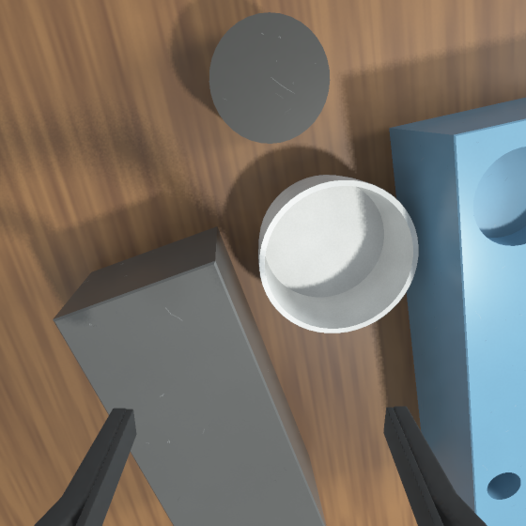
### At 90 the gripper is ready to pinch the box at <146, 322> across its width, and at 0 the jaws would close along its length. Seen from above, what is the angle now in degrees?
71

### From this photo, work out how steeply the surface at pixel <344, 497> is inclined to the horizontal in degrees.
0

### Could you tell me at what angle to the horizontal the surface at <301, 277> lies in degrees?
0

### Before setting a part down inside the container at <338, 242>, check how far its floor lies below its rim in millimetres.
30

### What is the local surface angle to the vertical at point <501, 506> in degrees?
90

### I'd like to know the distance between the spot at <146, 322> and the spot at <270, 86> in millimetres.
98

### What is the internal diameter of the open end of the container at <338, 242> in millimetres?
64

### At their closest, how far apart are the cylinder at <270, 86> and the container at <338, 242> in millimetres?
21

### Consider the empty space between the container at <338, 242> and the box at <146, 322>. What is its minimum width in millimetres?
12

